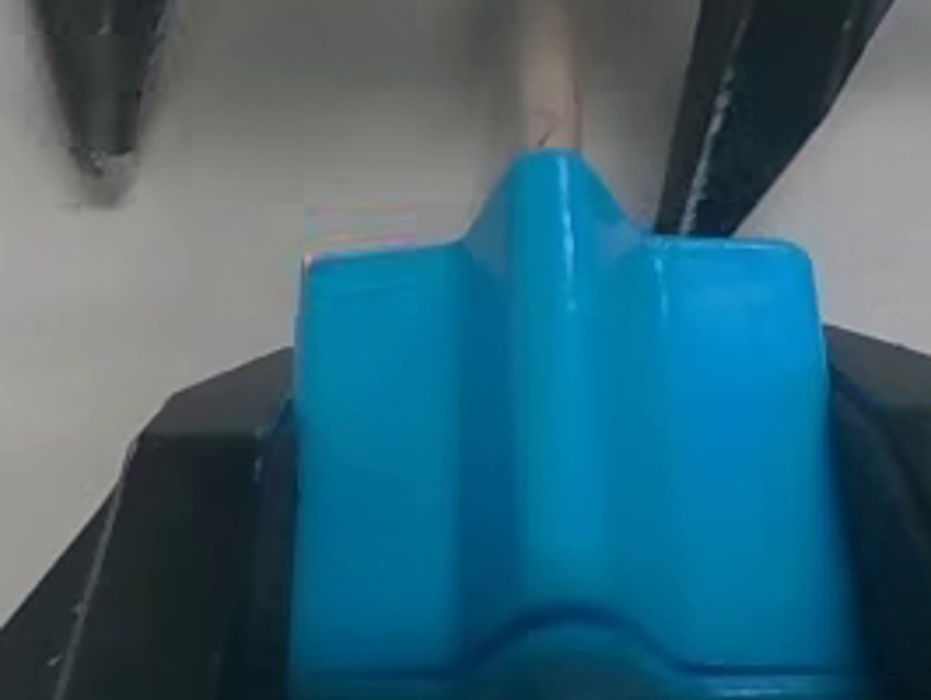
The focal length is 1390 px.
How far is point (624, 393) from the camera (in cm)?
7.5
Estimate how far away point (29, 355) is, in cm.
10.6
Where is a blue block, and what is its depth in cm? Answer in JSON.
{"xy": [568, 502], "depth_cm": 6.9}
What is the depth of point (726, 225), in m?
0.10
